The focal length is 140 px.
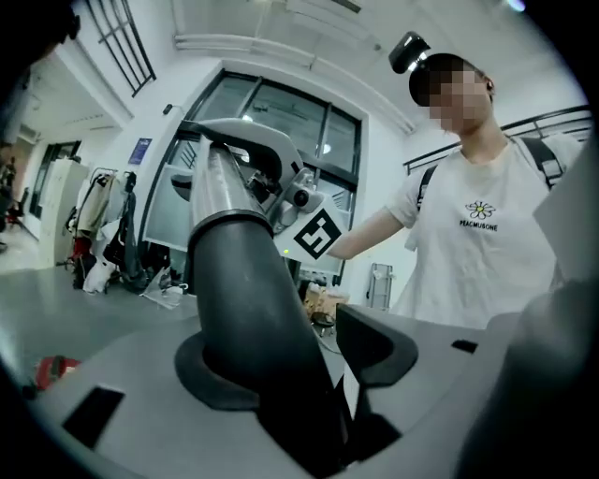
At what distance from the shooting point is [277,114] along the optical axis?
2.369 meters

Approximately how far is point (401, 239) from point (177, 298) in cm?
441.3

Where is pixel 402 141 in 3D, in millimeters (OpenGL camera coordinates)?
(2995, 2731, -3048)

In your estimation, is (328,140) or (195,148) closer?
(195,148)

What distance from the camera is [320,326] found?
168.9 cm

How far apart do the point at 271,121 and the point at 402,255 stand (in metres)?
4.094

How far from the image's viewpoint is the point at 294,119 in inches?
97.83

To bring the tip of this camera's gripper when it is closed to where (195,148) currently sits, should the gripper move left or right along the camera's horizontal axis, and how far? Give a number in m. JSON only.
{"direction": "left", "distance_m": 1.798}

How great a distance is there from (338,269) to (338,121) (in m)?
3.517

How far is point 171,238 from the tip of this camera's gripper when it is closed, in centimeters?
260.8

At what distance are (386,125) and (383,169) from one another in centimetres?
153.5

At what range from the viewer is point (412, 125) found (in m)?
2.672

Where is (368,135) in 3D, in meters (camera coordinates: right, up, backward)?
(1.595, 2.326, -2.630)

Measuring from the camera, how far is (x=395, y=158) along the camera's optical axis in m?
2.881

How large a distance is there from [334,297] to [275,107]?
151.94 inches

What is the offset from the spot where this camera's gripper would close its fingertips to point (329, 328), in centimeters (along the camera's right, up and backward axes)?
(41.4, -119.0, -156.9)

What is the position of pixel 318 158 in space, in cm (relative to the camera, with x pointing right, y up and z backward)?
(38.3, 148.5, -247.0)

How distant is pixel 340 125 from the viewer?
2.850m

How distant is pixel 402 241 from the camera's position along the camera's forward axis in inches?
113.62

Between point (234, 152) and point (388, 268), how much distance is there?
11.918 feet

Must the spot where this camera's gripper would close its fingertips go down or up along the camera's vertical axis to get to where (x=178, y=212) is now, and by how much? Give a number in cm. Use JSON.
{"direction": "up", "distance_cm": 42.8}

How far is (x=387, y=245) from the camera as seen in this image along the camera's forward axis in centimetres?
272.0

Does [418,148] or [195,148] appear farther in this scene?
[418,148]

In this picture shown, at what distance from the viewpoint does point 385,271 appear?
254.1 centimetres
